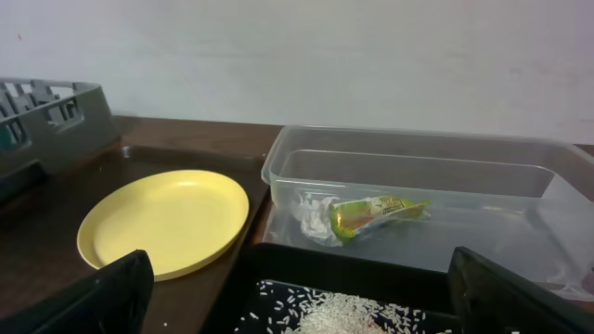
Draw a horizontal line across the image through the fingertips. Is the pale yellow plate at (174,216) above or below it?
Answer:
In the image, the pale yellow plate at (174,216) is above the fingertips.
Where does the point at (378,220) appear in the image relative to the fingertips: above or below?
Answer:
In the image, the point at (378,220) is above the fingertips.
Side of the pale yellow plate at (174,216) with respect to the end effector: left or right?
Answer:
Relative to the end effector, the pale yellow plate at (174,216) falls on the left.
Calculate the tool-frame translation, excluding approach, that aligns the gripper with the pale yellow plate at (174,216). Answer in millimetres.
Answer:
In the gripper's frame, pointing the fingers straight at the pale yellow plate at (174,216) calls for a shift of 148 millimetres left and 138 millimetres down.
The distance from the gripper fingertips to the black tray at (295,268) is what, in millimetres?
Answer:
The straight-line distance between the gripper tips and the black tray at (295,268) is 192 millimetres.
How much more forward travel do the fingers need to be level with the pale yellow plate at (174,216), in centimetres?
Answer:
To be level with the pale yellow plate at (174,216), the gripper must still advance 23.5 centimetres.
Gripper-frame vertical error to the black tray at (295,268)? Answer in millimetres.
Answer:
For the arm to point straight at the black tray at (295,268), its up/down shift in the tool frame is 130 millimetres down.
